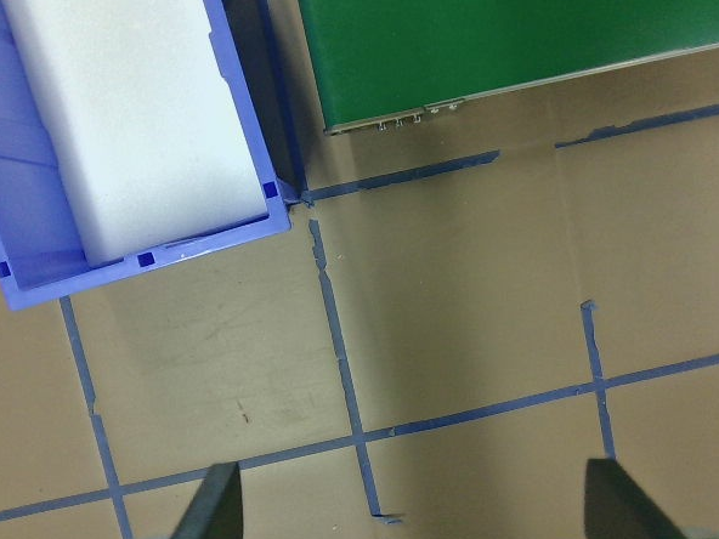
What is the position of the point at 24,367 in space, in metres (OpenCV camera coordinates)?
(-0.317, 0.093, 0.535)

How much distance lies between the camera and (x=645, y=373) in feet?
1.78

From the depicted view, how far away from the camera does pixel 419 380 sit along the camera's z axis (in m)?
0.54

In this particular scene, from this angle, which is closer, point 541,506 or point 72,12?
point 72,12

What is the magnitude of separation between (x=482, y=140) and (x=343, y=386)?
0.27 metres

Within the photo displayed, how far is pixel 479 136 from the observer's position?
1.703 ft

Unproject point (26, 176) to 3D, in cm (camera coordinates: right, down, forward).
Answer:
(-25.6, -7.1, 43.4)

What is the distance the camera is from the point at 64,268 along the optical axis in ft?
1.48

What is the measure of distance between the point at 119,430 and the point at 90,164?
0.25 metres

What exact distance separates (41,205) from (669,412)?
596 millimetres

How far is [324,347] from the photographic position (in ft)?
1.76

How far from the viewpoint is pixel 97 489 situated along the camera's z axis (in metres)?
0.55

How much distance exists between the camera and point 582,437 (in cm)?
54.9

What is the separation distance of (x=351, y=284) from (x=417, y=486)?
21.0 centimetres

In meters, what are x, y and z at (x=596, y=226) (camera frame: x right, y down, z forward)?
(0.224, -0.041, 0.529)

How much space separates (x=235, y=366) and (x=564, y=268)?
1.073 ft

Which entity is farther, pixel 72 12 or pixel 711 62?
pixel 711 62

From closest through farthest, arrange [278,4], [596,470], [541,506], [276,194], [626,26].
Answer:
[596,470], [276,194], [626,26], [278,4], [541,506]

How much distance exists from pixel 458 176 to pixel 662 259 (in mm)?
212

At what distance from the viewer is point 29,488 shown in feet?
1.80

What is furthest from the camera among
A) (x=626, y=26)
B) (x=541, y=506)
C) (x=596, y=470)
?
(x=541, y=506)

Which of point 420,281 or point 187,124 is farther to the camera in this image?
point 420,281

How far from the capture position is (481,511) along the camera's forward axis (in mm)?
555
